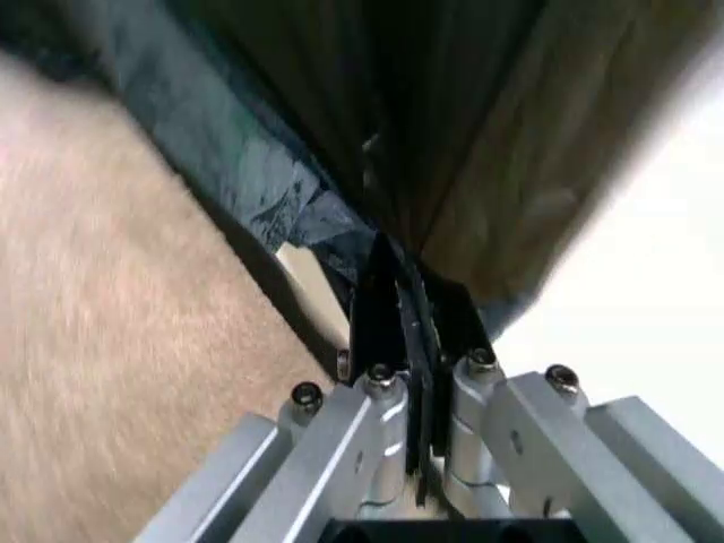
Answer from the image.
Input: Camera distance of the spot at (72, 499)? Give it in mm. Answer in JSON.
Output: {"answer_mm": 291}
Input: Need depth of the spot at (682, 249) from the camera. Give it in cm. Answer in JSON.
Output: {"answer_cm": 36.0}
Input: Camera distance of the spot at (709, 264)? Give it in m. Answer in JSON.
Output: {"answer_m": 0.353}
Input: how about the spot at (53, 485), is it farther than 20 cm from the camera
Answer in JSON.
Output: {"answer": true}
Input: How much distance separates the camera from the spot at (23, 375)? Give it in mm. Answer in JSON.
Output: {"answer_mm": 324}
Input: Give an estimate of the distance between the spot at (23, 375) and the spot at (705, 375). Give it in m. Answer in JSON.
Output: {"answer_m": 0.654}
